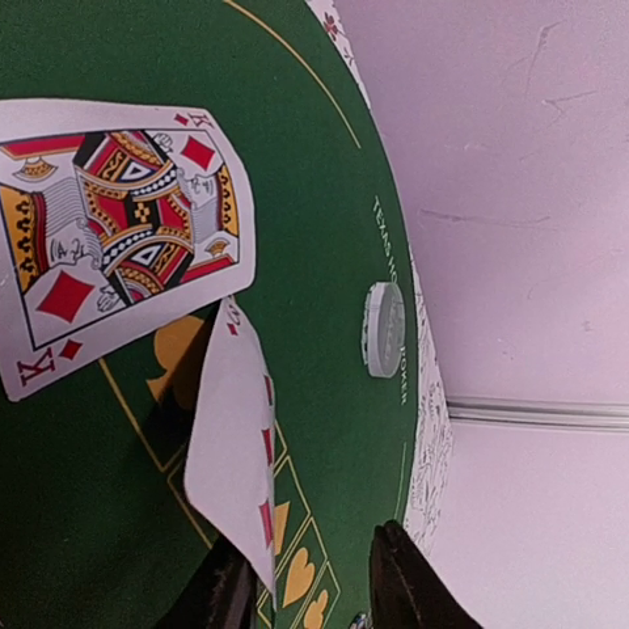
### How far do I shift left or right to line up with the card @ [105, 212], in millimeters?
46 mm to the left

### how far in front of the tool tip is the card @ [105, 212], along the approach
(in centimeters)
2.9 cm

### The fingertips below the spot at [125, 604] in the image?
no

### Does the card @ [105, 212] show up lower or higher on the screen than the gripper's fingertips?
higher

